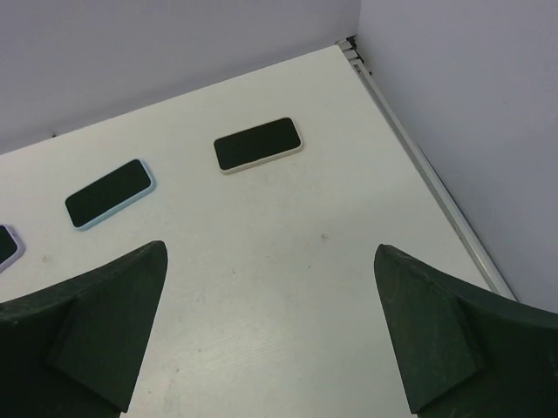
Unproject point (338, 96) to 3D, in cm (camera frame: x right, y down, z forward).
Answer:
(11.4, -20.7, 63.4)

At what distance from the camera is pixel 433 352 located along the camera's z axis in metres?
0.095

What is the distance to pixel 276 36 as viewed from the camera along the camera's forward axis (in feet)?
2.151

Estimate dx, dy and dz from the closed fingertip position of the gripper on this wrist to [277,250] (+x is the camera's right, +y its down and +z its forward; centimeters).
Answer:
(0.4, 4.5, 36.7)

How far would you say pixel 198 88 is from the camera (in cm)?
70.1

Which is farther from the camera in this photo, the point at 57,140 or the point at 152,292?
the point at 57,140

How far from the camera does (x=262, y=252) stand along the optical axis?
518 millimetres

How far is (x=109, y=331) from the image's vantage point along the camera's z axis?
0.320 ft

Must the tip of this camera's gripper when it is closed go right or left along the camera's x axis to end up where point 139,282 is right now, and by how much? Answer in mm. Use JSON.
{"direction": "left", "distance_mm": 45}

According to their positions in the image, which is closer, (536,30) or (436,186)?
(536,30)

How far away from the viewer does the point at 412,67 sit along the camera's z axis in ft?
1.809

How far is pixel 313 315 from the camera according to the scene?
47.0 centimetres

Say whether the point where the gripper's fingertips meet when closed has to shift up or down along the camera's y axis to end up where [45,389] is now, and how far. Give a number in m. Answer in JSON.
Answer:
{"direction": "down", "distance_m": 0.020}

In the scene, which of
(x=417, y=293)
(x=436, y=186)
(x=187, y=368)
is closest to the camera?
(x=417, y=293)

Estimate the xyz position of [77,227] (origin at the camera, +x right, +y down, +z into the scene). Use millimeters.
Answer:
(-330, 33, 563)

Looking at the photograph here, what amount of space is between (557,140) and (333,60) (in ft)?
1.409

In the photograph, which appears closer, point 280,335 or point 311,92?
point 280,335

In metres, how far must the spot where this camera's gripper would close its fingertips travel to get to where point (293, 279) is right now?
0.357

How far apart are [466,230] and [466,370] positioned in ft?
1.600

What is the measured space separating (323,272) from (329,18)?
0.488 m

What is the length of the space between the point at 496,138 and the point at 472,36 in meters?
0.130

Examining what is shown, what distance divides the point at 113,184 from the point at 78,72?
0.671ft

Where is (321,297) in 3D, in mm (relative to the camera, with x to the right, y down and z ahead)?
(62, 125, 480)

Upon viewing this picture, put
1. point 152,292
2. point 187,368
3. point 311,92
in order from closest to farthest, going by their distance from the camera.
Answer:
1. point 152,292
2. point 187,368
3. point 311,92

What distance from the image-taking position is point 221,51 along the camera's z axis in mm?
648

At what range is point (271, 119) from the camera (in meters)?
0.626

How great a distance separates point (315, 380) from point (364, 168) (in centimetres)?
32.6
